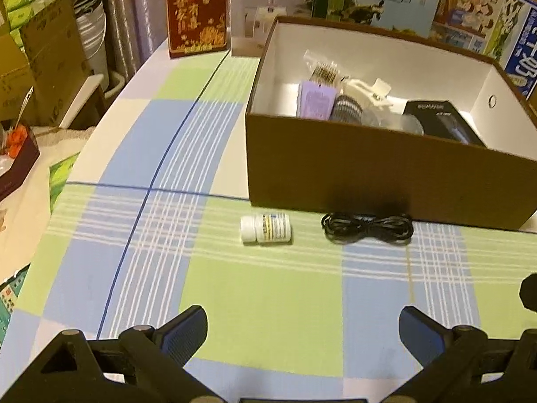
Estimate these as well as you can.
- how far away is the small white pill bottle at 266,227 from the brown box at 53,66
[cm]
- 105.6 cm.
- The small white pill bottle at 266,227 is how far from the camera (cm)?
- 30.4 cm.
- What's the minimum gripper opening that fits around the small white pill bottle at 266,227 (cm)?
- 2.8 cm.
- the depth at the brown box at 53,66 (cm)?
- 74.7 cm.
